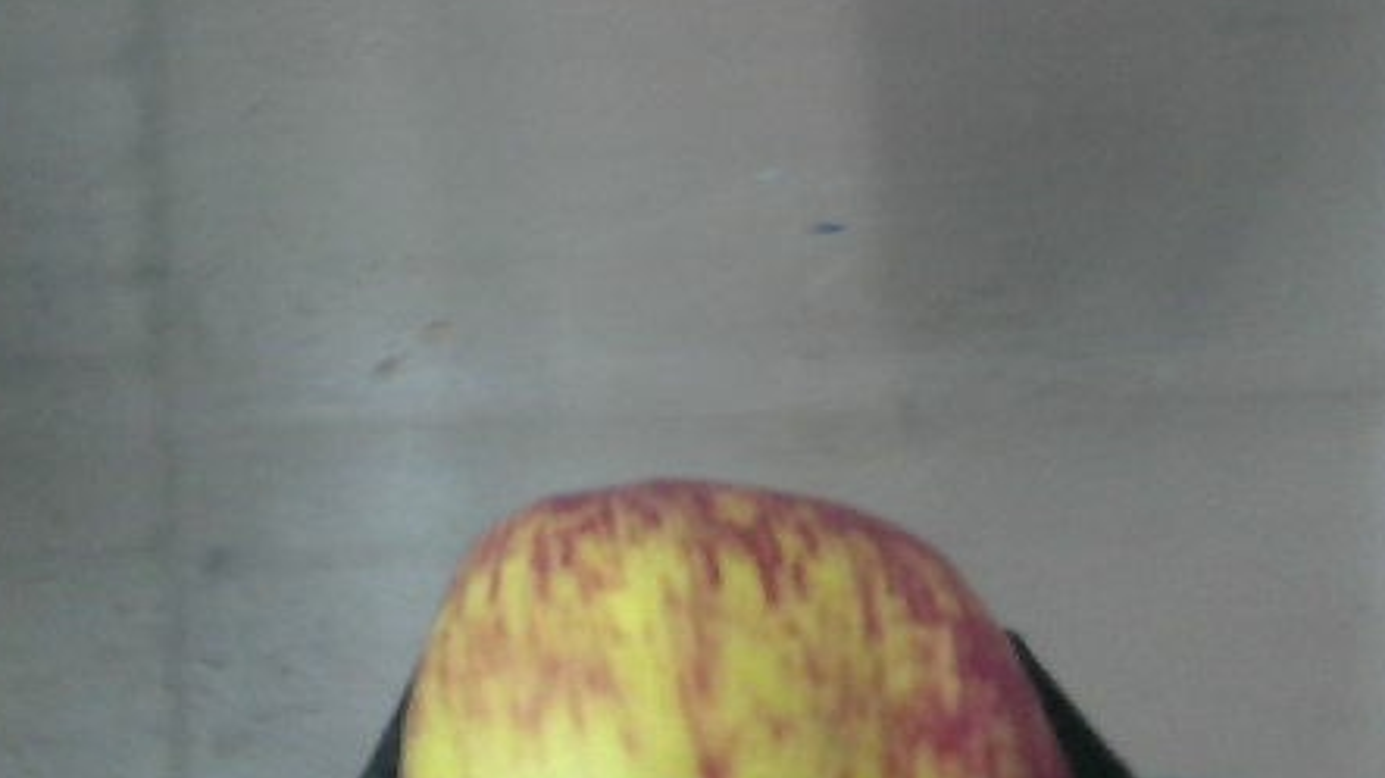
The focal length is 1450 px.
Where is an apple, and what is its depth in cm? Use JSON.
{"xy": [708, 707], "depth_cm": 11.4}
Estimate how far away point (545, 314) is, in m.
0.291
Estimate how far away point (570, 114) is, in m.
0.287
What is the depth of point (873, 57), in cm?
28.4
